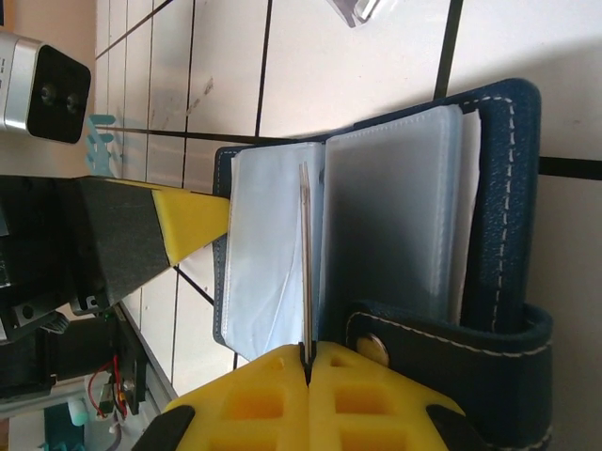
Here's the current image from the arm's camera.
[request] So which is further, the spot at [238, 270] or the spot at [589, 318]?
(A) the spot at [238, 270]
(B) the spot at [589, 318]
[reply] (A)
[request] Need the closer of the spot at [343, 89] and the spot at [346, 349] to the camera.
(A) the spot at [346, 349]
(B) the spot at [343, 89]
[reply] (A)
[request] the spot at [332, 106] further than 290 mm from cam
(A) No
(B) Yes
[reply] (A)
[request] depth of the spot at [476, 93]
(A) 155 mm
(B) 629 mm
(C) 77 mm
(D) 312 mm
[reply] (C)
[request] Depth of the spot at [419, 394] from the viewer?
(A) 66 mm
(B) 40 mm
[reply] (A)
